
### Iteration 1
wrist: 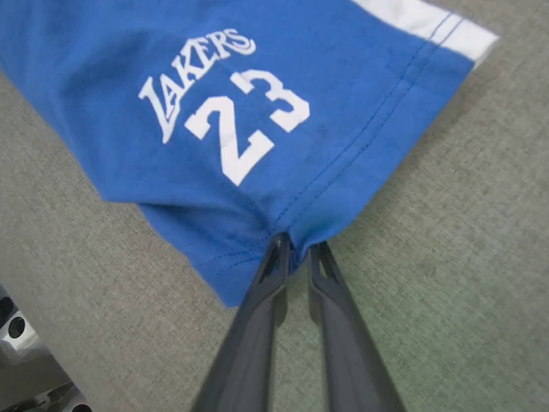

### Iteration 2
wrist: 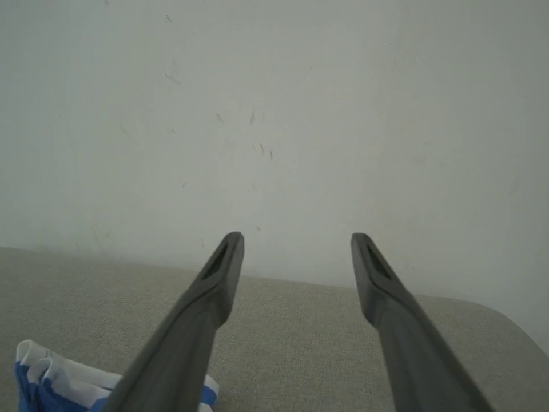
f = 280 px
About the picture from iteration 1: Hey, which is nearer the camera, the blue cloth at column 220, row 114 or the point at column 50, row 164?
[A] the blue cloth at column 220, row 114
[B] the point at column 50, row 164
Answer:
A
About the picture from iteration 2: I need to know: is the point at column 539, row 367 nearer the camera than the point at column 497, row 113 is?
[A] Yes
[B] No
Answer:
A
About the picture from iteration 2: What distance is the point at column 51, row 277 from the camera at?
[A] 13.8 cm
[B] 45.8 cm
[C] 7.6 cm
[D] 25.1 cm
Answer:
B
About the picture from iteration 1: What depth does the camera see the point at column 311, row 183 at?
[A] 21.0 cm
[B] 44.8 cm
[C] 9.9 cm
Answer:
C
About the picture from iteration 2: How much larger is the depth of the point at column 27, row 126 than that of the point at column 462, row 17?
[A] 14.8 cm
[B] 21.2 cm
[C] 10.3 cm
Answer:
B
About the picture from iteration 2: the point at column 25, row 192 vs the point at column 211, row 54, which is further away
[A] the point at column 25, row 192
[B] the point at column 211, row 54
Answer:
A
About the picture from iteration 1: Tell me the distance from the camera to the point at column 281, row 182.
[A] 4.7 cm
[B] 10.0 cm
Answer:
B
